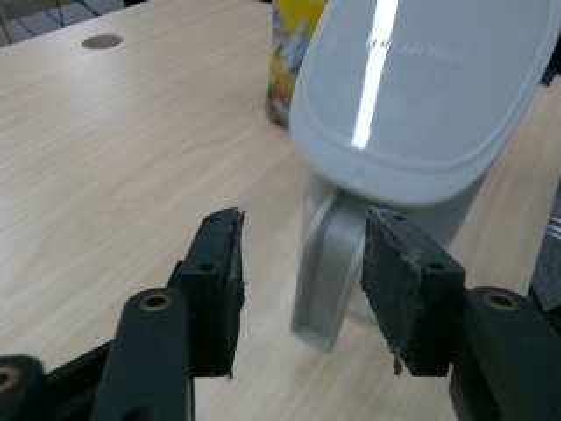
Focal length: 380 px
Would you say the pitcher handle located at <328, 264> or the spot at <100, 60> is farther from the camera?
the spot at <100, 60>
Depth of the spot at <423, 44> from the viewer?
158 mm
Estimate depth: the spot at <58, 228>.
250 mm
